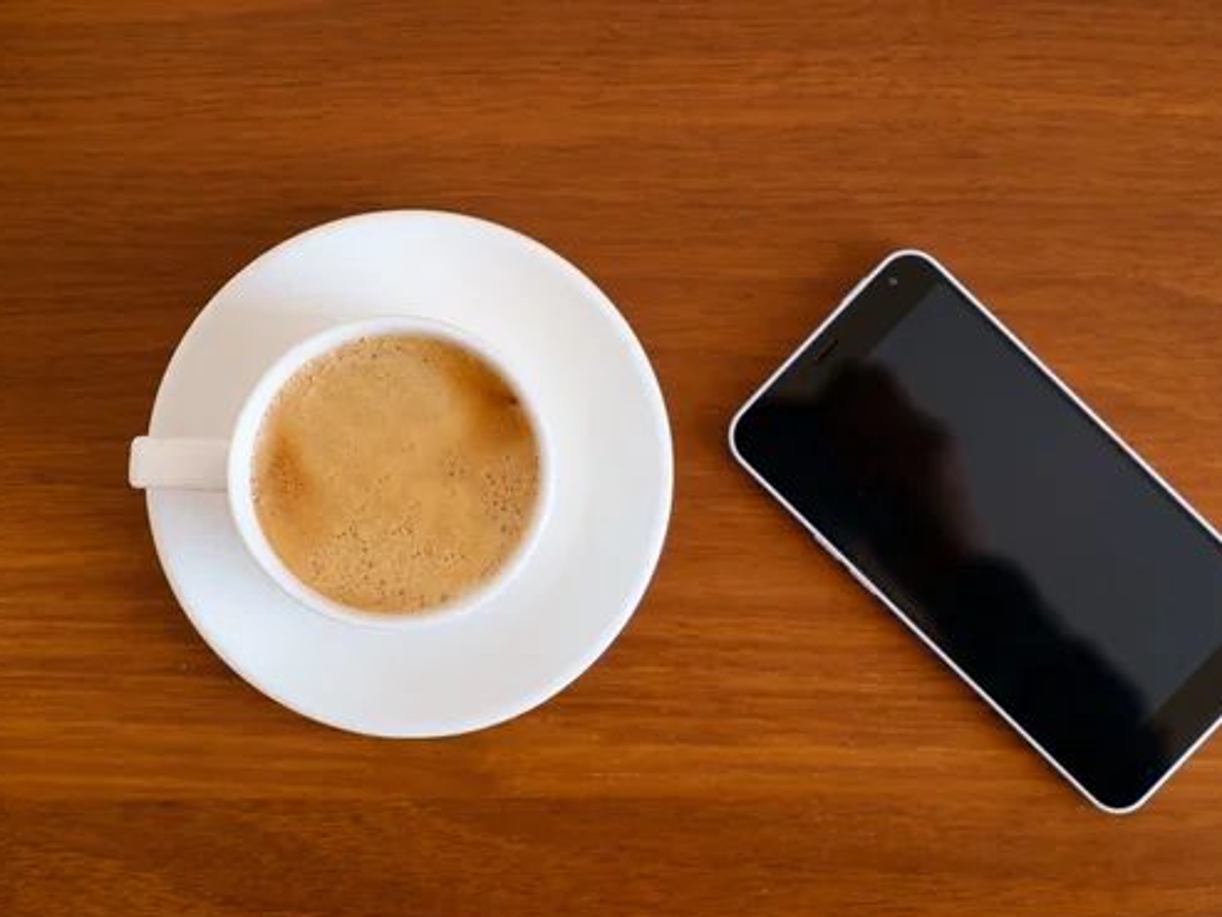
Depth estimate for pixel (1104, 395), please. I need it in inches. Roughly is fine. 23 in
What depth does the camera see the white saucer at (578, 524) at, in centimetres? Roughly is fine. 55 cm
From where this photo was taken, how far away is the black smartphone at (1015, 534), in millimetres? 576 mm
